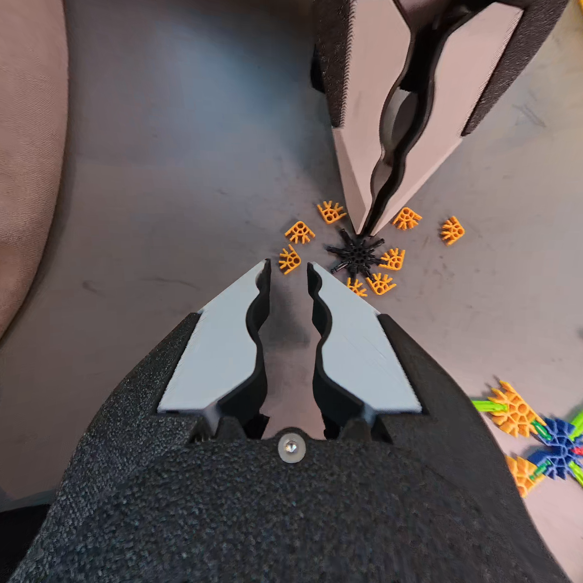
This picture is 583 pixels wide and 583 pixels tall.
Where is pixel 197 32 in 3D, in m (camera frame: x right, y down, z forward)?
(-0.063, -0.173, 0.163)

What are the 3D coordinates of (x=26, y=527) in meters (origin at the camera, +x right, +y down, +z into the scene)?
(-0.148, 0.132, 0.136)

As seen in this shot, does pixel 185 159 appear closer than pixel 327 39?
No

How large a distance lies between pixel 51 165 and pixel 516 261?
30.6 cm

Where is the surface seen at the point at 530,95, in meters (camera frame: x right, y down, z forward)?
(0.170, -0.139, 0.173)

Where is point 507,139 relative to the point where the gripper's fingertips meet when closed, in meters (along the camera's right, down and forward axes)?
(0.152, -0.092, 0.019)

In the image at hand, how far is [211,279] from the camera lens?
16.0 cm

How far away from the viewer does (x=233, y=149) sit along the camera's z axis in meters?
0.163

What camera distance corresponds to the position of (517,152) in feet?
0.564

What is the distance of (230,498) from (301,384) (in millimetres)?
120

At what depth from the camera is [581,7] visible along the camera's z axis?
0.574 ft

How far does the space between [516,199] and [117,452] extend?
0.815ft

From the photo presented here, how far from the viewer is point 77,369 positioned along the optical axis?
6.05 inches

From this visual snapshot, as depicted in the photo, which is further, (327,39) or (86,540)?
(327,39)

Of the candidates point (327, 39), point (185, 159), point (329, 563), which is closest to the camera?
point (329, 563)

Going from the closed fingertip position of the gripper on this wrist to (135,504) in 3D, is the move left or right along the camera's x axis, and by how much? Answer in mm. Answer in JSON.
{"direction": "left", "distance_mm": 28}

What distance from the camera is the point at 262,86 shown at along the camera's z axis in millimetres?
164

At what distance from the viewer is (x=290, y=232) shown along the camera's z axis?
16.2 centimetres

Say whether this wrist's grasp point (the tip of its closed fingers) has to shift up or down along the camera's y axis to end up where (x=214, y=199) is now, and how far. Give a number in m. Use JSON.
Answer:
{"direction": "up", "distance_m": 0.047}

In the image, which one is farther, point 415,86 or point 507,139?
point 507,139

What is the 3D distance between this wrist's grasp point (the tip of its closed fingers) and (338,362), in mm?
86

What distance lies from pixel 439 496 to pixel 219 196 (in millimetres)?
171

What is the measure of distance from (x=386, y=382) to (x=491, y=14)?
0.454 ft

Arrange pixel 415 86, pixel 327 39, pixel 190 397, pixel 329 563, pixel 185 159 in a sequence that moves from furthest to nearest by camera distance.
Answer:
pixel 185 159 > pixel 415 86 > pixel 327 39 > pixel 190 397 > pixel 329 563

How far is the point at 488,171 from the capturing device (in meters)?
0.171

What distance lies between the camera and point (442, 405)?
0.211 feet
